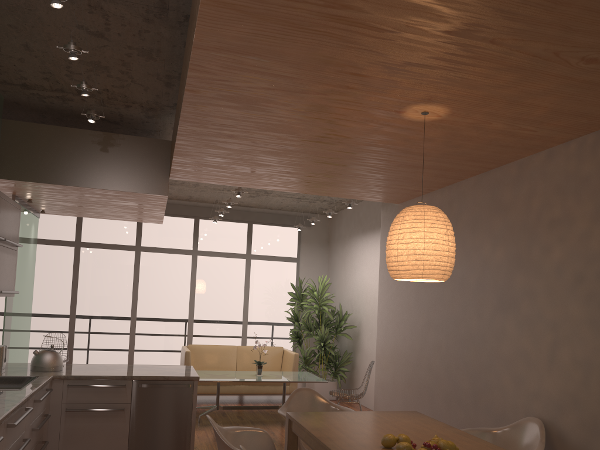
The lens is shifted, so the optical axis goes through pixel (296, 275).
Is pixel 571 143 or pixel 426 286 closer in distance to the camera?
pixel 571 143

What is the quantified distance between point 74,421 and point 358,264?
559 cm

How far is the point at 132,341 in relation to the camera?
9.31 m

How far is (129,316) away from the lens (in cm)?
932

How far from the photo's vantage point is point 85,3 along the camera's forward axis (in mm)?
3238

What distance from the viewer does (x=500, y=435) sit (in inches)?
151

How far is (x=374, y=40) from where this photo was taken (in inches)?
92.3

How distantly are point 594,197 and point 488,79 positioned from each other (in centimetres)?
124

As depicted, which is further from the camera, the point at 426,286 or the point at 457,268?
the point at 426,286

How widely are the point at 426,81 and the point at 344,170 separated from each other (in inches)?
74.5

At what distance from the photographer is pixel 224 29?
2.31m

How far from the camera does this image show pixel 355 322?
8835 mm

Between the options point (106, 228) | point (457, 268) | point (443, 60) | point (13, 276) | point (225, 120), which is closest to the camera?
point (443, 60)

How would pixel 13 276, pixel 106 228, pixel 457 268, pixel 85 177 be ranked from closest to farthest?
pixel 13 276, pixel 457 268, pixel 85 177, pixel 106 228

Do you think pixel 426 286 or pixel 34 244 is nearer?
pixel 426 286

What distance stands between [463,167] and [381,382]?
2846 millimetres

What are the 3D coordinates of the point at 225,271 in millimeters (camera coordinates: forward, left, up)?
(9830, 1348, 69)

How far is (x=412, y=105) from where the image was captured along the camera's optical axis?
3.07 meters

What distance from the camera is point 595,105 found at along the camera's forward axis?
116 inches

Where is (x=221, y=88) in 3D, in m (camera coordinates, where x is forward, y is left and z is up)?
(2.96, 0.43, 1.07)

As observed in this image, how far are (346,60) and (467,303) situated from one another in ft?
8.97

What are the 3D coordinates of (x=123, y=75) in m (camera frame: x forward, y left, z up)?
(4.28, 1.43, 1.65)

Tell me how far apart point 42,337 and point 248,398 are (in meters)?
3.73
